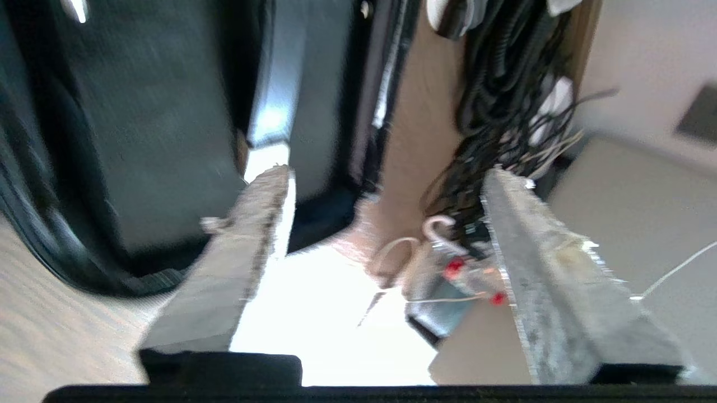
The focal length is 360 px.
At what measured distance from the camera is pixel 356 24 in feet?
0.93

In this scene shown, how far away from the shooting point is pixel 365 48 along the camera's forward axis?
0.920ft

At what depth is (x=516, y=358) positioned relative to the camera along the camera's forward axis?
88.4 cm

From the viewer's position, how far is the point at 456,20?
1.722 feet

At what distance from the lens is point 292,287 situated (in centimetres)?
58.1

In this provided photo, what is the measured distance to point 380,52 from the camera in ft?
0.88
